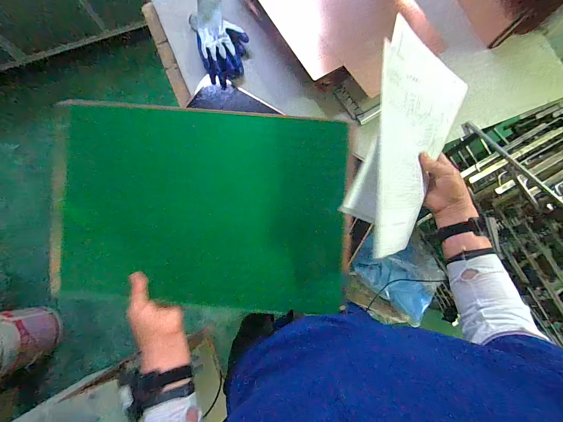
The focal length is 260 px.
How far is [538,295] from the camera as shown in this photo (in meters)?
0.747

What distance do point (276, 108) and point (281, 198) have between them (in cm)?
28.4

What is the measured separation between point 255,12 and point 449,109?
1.911ft

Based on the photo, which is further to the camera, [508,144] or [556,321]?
[508,144]

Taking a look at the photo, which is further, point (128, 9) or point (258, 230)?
point (128, 9)

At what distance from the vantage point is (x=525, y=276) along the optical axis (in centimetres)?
73.4

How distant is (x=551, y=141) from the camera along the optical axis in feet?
2.788

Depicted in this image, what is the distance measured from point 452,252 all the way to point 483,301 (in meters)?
0.092

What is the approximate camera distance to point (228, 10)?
754 mm

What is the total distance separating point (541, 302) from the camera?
74.6 cm

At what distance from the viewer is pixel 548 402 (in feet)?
0.807

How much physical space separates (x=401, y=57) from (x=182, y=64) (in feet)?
1.922

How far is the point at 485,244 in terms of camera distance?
443 mm

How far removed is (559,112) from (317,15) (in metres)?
0.937

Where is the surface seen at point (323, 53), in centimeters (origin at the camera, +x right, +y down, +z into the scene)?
(10.6, -40.0, 67.0)

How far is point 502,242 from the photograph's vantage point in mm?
767

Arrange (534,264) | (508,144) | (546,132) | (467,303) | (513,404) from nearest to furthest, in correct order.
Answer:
(513,404), (467,303), (534,264), (546,132), (508,144)

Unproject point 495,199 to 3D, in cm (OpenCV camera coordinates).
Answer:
(59.8, -3.1, 72.6)

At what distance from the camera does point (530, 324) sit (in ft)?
1.198

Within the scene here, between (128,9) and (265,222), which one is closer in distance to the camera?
(265,222)

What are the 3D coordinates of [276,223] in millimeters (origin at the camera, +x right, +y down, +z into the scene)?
(-10, 28, 560)

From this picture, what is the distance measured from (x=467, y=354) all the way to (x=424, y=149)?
338mm

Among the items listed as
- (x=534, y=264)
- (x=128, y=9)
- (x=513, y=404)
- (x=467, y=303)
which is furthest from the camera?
(x=128, y=9)
